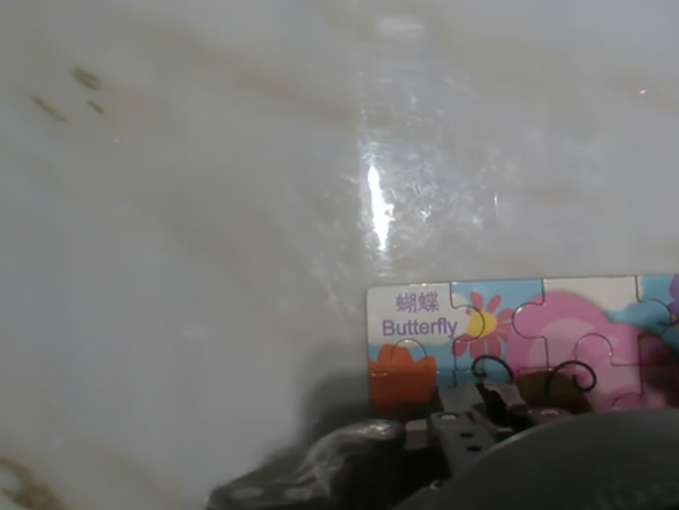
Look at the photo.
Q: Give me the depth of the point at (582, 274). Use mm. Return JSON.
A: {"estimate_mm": 216}
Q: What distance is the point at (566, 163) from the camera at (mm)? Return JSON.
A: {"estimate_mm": 218}
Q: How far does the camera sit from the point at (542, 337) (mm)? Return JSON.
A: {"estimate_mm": 214}
